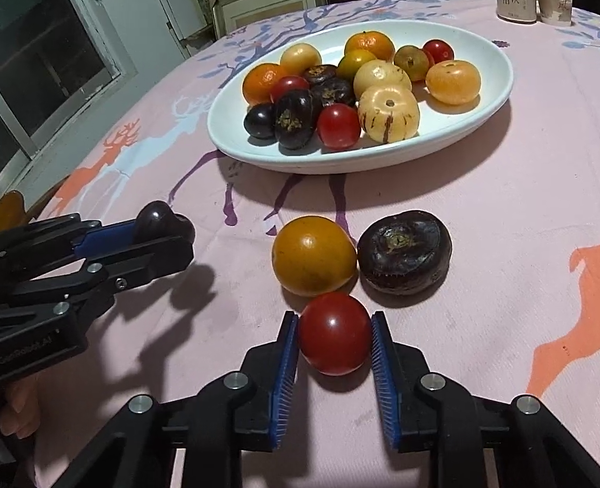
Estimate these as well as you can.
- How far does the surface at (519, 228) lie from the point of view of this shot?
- Depth: 136 millimetres.
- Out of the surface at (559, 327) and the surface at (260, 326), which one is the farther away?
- The more distant is the surface at (260, 326).
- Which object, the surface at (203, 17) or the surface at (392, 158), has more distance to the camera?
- I'd go with the surface at (203, 17).
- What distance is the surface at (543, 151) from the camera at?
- It's 158 millimetres away.
